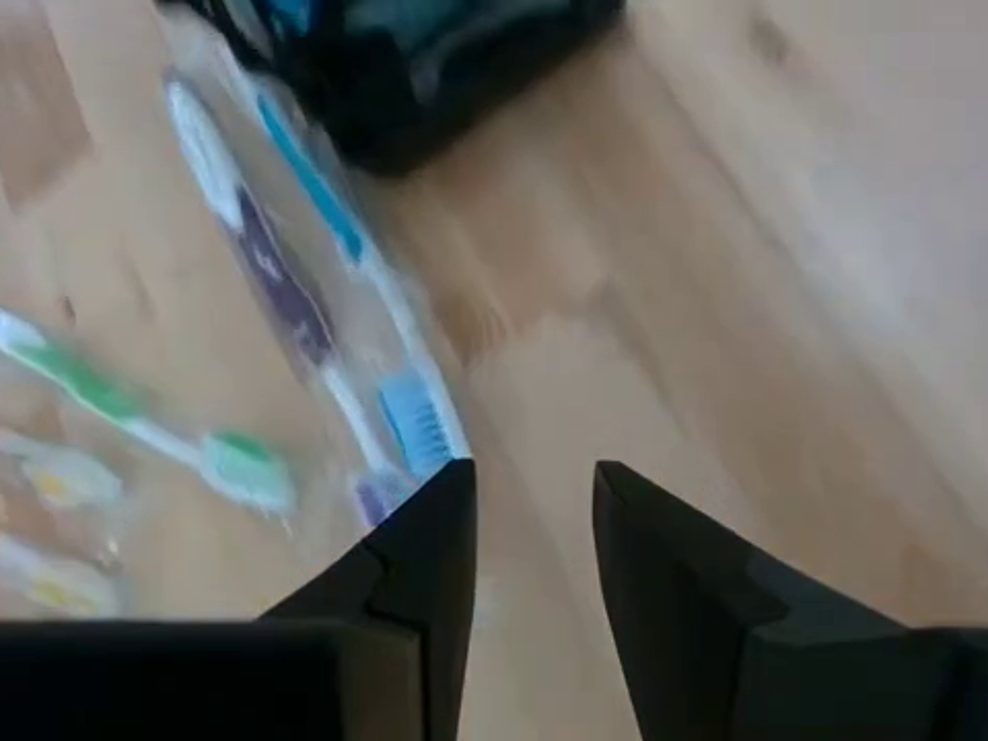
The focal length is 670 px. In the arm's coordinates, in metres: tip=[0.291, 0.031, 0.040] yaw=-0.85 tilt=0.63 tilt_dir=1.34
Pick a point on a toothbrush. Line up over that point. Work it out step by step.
Toothbrush: pixel (245, 472)
Spot straight below the gripper: (605, 481)
Gap right in the picture ~ -0.105 m
Gap up in the picture ~ 0.002 m
Picture right, in the arm's axes = (cos(yaw), sin(yaw)) = (cos(-0.85), sin(-0.85)) = (0.660, -0.751)
Picture up, in the arm's axes = (-sin(yaw), cos(yaw)) = (0.751, 0.660)
Move = gap right * picture right + gap up * picture up = -0.105 * (0.660, -0.751) + 0.002 * (0.751, 0.660) = (-0.068, 0.080) m
Target = tip + move = (0.291, 0.031) + (-0.068, 0.080) = (0.223, 0.111) m
Distance to move = sqrt((-0.068)**2 + 0.080**2) = 0.105 m
Lined up before moving (within 0.02 m)? 0.105 >= 0.02, so no
